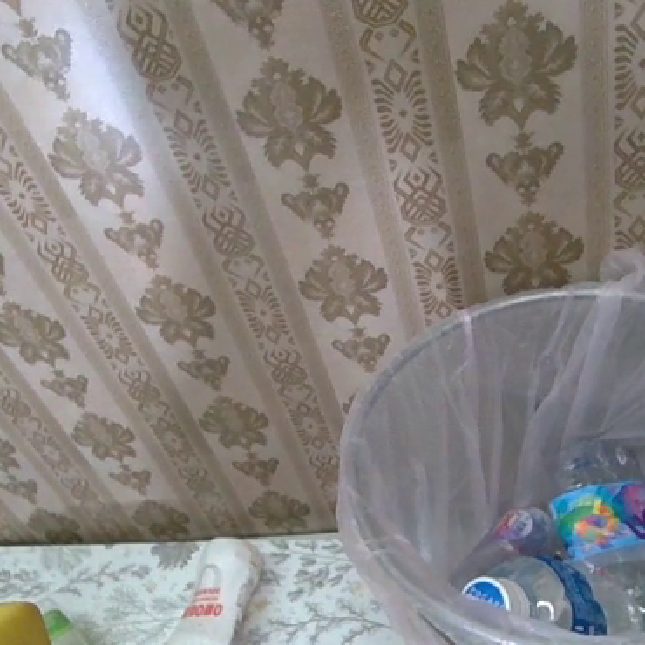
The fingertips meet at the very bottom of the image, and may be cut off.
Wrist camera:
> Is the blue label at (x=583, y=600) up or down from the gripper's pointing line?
In the gripper's frame, the vertical direction toward the blue label at (x=583, y=600) is down.
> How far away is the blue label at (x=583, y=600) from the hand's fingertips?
Measured from the fingertips, the blue label at (x=583, y=600) is 314 mm away.
